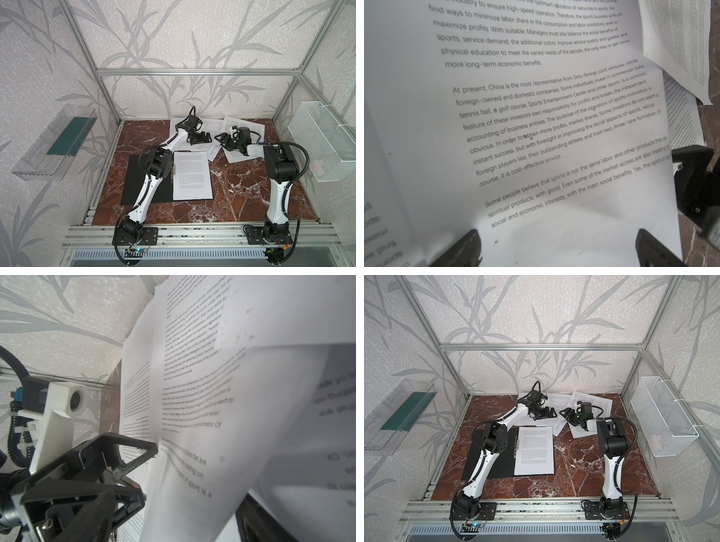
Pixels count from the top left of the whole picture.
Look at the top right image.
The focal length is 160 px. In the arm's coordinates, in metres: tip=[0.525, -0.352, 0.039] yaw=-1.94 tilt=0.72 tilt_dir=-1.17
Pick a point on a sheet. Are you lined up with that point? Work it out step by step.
Sheet: pixel (552, 113)
Where the gripper would land if it went straight down: (538, 224)
Gap right in the picture ~ 0.009 m
Gap up in the picture ~ 0.072 m
Picture right, in the arm's axes = (cos(yaw), sin(yaw)) = (cos(-1.94), sin(-1.94)) = (-0.361, -0.933)
Picture up, in the arm's axes = (-sin(yaw), cos(yaw)) = (0.933, -0.361)
Move = gap right * picture right + gap up * picture up = 0.009 * (-0.361, -0.933) + 0.072 * (0.933, -0.361) = (0.064, -0.034) m
New position = tip + move = (0.525, -0.352) + (0.064, -0.034) = (0.589, -0.386) m
Distance to move = sqrt(0.064**2 + (-0.034)**2) = 0.072 m
Lined up (within 0.02 m)? 0.072 >= 0.02, so no
